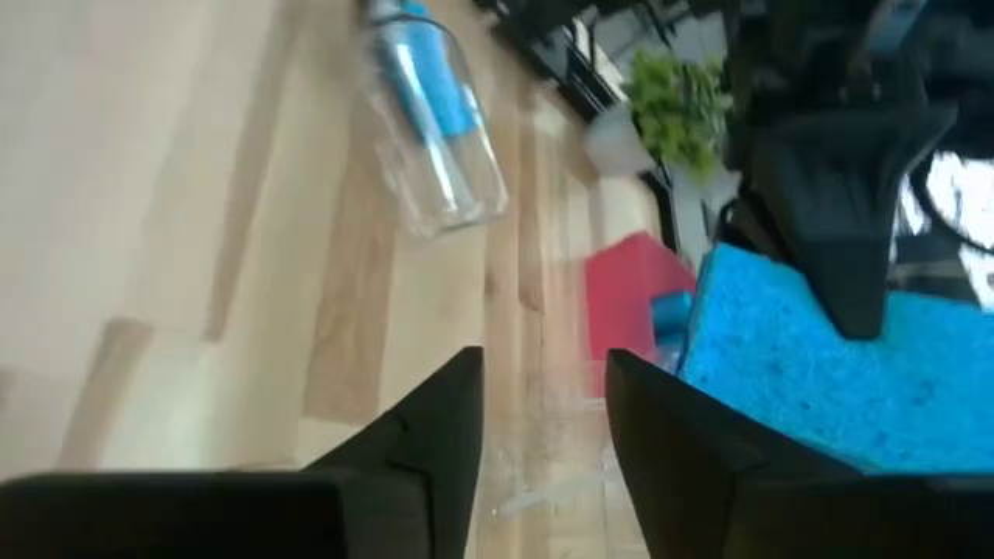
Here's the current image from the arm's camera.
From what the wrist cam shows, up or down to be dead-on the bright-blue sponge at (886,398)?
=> Down.
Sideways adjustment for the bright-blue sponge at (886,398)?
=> Estimate: 4.2 in right.
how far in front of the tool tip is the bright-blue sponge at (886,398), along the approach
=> 1.3 in along the approach axis.
